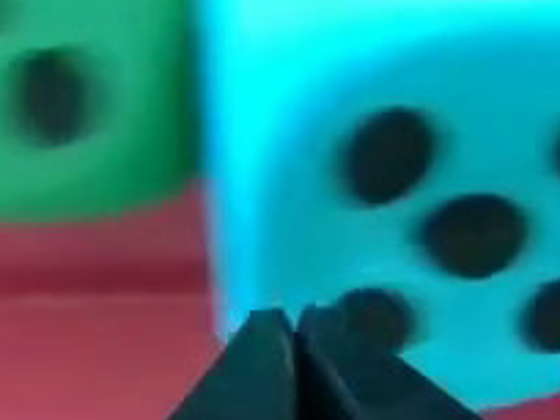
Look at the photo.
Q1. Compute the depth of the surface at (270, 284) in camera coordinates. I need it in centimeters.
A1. around 13.9 cm

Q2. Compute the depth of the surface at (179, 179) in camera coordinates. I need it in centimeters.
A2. around 15.7 cm

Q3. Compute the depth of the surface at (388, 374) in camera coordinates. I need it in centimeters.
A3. around 8.7 cm

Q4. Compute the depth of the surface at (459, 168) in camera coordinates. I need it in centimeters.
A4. around 13.7 cm

